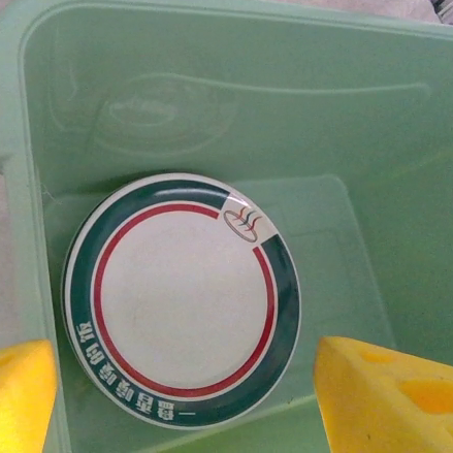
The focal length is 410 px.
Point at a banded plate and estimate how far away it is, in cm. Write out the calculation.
Pixel: (182, 298)
Endpoints: (181, 173), (181, 428)
Size in the image = 428 - 173 = 255 px
Real size ≈ 17.7 cm
Depth = focal length × real size / size in the image = 410 × 17.7 / 255 = 28.5 cm
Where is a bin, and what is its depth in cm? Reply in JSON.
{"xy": [11, 164], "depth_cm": 13.0}
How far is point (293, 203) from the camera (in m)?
0.40
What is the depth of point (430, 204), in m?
0.35
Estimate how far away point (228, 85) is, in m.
0.23
